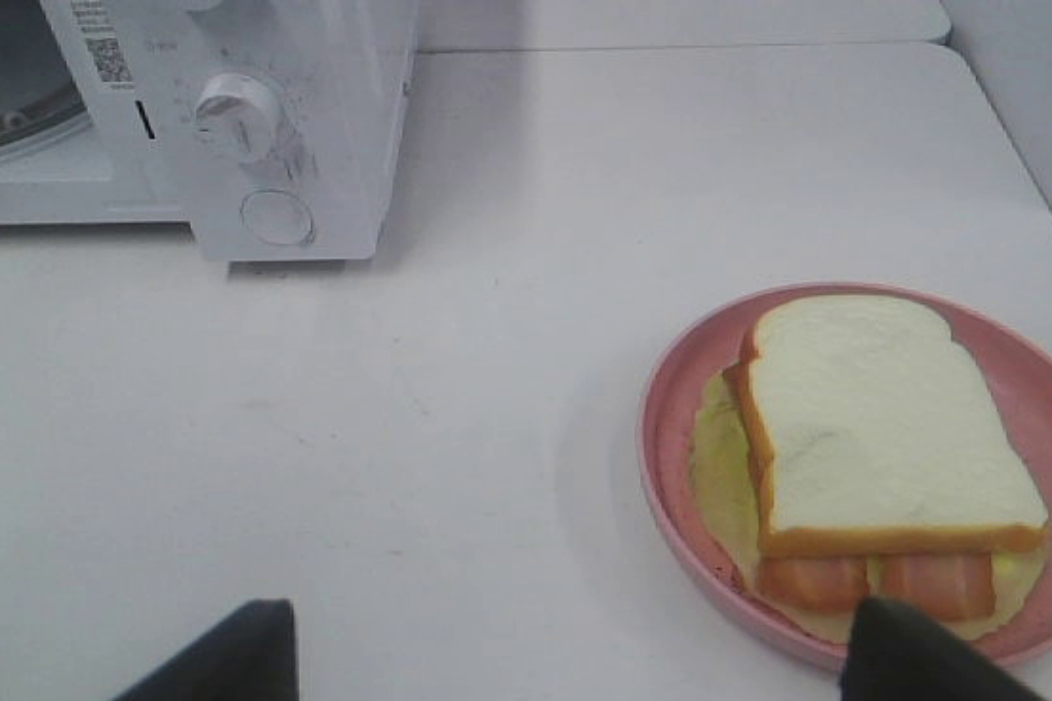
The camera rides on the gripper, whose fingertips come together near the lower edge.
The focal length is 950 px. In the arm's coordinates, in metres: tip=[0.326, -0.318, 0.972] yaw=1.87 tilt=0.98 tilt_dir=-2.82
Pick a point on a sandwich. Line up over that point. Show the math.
Sandwich: pixel (877, 448)
Where the gripper would land: below the image
Gap right in the image ≈ 0.124 m
Gap up in the image ≈ 0.170 m
Image right, in the arm's axes = (cos(yaw), sin(yaw)) = (cos(1.87), sin(1.87)) = (-0.295, 0.956)
Image up, in the arm's axes = (-sin(yaw), cos(yaw)) = (-0.956, -0.295)
Move = gap right × image right + gap up × image up = 0.124 × (-0.295, 0.956) + 0.170 × (-0.956, -0.295) = (-0.199, 0.068) m
Target = tip + move = (0.326, -0.318) + (-0.199, 0.068) = (0.127, -0.250) m
Length of the move = √((-0.199)² + 0.068²) = 0.210 m
Lined up already (within 0.02 m)? 0.210 ≥ 0.02, so no
